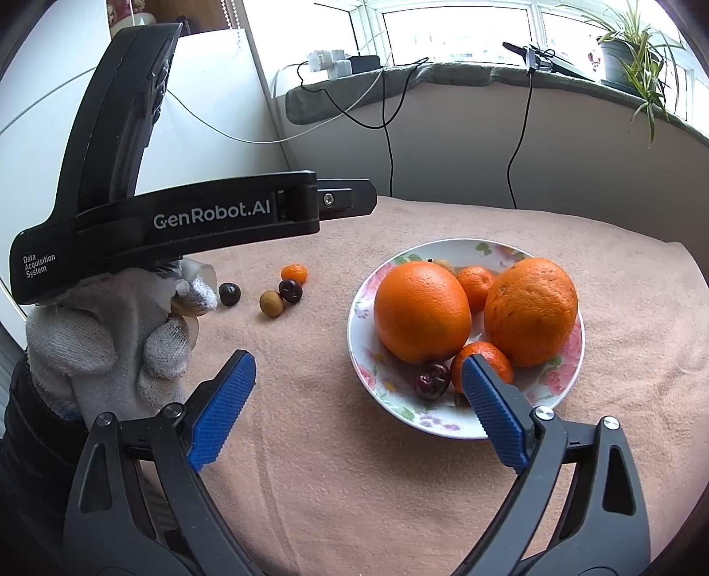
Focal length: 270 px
What distance separates the spot at pixel column 431, row 200 from the camera in mm? 499 mm
What's the depth of the spot at pixel column 516, row 372 in this frame in mm? 154 mm
Nearer to camera: the spot at pixel column 365, row 234, or the spot at pixel column 241, row 197? the spot at pixel column 241, row 197
how far is it the spot at pixel column 321, row 53 to the spot at pixel column 365, row 234
(in mm) 409 mm
Determine the distance from the spot at pixel column 241, row 197 to the spot at pixel column 516, row 372. (in mm) 185 mm
Hey, which is nearer the camera, the spot at pixel column 321, row 53 or the spot at pixel column 513, row 221? the spot at pixel column 513, row 221
What's the distance to the spot at pixel column 538, row 203 from the camera position in mm? 399 mm
